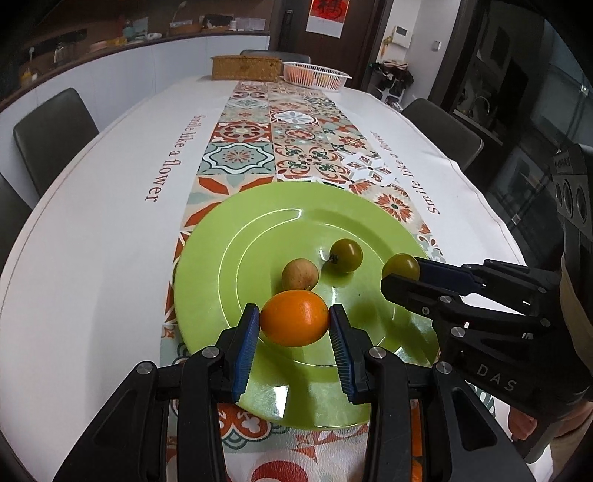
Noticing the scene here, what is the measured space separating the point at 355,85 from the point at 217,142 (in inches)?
86.48

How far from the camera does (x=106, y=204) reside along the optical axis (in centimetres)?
19.8

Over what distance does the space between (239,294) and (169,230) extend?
10.0 cm

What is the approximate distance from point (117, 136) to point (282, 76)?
680 mm

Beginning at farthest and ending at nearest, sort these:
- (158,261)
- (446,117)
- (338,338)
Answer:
(446,117)
(158,261)
(338,338)

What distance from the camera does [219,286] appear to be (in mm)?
154

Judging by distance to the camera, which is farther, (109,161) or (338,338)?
(109,161)

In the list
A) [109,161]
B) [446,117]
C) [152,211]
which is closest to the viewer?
[152,211]

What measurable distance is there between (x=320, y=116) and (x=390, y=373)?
0.510 m

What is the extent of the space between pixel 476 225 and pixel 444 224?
10.6 centimetres

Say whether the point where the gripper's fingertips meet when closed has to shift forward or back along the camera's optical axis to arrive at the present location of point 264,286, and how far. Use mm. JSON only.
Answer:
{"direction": "forward", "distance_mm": 37}

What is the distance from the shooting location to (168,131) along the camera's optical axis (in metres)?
0.319

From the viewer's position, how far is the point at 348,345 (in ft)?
0.278

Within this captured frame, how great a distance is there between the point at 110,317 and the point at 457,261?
0.368 metres

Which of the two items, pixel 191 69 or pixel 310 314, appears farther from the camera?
pixel 191 69

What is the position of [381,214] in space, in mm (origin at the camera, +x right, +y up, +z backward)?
(91, 38, -222)

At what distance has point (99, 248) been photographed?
0.164m

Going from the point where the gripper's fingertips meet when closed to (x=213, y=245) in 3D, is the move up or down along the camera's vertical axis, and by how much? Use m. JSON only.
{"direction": "up", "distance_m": 0.040}

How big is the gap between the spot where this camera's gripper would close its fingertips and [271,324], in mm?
22

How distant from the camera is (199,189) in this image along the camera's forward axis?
0.232 m

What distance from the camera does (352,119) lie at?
18.77 inches

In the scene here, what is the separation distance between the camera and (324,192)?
22.9cm

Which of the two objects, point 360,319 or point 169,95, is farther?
point 169,95

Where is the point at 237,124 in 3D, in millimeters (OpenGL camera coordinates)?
(-101, 229, -355)

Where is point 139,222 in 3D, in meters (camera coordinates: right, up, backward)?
(-0.156, 0.030, -0.191)

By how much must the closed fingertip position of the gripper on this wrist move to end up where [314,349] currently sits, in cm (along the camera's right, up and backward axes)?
(1.4, -3.2, -1.4)

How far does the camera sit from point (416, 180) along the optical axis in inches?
13.34
